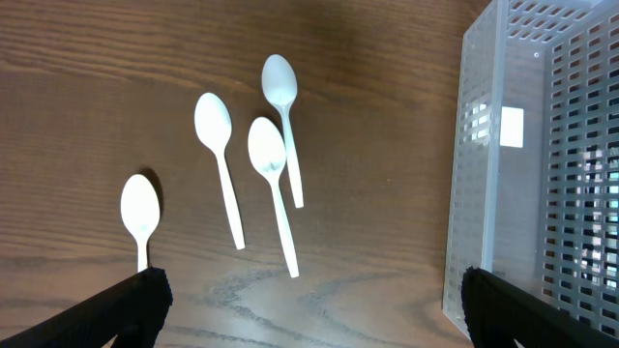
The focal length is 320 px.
Work out how far the point at x=198, y=35 is from the camera's viewpoint. 34.2 cm.
I'd like the distance from the camera to the point at x=56, y=64. 32.9 cm.
camera to the point at x=558, y=114 distance pls 34.1 cm.
I'd like the distance from the camera to the point at x=520, y=199. 35.0 cm.
